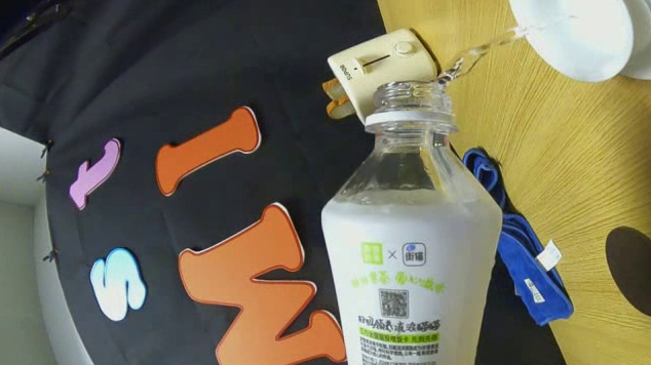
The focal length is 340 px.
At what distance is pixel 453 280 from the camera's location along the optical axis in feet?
0.278

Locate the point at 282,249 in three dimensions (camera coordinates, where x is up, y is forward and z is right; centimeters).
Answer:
(-14.7, 63.9, -8.7)

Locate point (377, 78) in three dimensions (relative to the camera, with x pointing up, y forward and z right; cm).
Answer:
(19.8, 51.7, 7.4)

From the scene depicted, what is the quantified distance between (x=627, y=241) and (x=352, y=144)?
566 mm

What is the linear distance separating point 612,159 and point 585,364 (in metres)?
0.450

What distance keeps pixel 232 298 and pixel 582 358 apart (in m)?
0.705

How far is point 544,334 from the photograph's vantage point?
0.455 m

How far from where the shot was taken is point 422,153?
104 millimetres

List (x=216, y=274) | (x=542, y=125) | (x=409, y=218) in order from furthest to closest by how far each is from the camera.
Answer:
(x=216, y=274) > (x=542, y=125) > (x=409, y=218)

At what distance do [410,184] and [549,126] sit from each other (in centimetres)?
28.6

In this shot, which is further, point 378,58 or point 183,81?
point 183,81

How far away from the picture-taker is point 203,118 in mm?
811

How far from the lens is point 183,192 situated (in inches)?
30.00

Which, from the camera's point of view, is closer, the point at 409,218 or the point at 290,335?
the point at 409,218

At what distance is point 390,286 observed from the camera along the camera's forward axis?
87 millimetres

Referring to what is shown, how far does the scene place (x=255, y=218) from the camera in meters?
0.682

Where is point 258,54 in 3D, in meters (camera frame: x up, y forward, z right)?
(0.349, 0.720, -0.173)

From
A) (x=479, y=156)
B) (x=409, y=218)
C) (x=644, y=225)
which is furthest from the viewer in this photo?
(x=479, y=156)

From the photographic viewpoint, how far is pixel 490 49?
328 millimetres

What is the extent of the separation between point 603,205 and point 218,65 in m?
0.817

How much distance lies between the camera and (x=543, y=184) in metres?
0.345

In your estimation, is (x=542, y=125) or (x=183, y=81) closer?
(x=542, y=125)

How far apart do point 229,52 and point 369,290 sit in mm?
781
